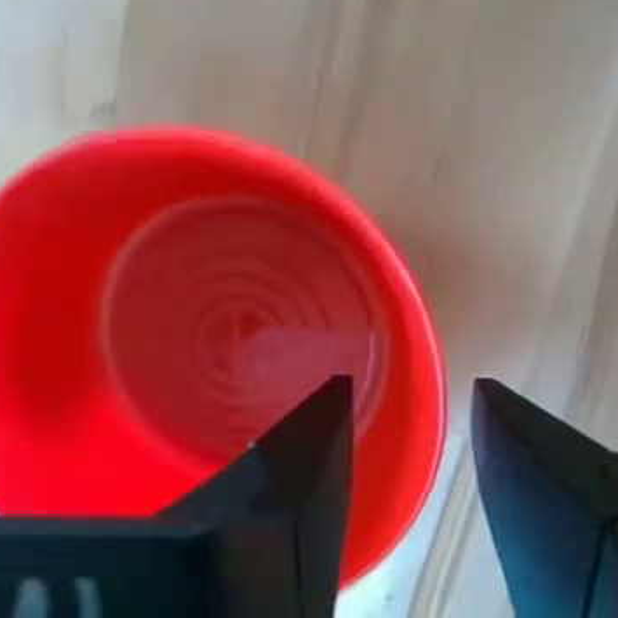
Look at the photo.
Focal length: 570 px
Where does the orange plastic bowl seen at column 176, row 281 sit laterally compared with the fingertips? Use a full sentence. The side offset from the fingertips to the orange plastic bowl seen at column 176, row 281 works out to 6.5 cm left.
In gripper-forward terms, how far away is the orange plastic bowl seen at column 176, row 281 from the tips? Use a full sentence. Measured along the approach axis, the fingertips are short of the orange plastic bowl seen at column 176, row 281 by 5.5 cm.
